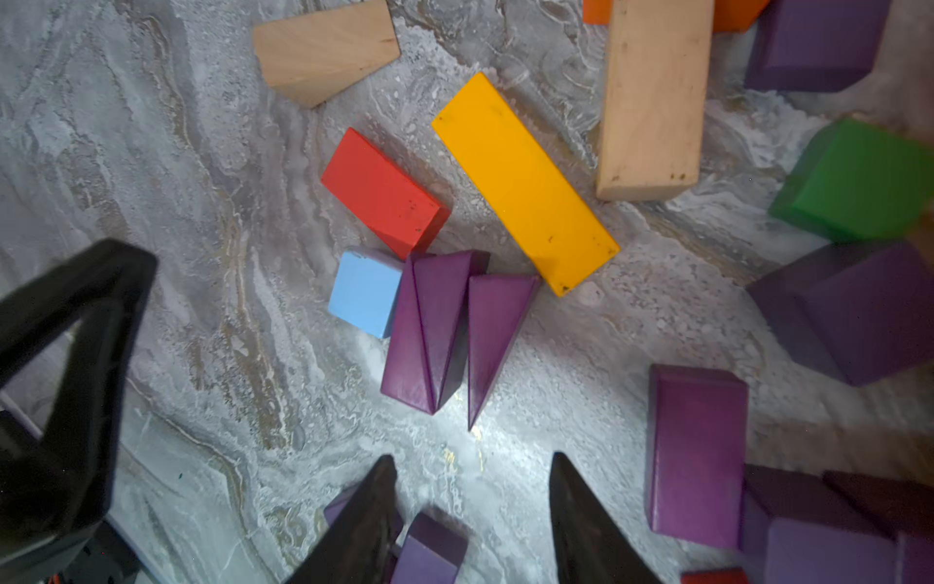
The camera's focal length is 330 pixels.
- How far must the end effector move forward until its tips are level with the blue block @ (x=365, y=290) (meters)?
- 0.063 m
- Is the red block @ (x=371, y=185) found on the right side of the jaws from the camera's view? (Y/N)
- N
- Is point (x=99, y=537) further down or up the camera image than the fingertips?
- down
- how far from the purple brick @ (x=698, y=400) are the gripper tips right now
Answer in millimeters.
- 88 mm
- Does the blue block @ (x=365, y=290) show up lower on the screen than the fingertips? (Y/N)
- N
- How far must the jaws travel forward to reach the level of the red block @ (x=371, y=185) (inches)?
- 3.7 in
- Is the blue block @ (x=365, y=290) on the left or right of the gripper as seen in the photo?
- left
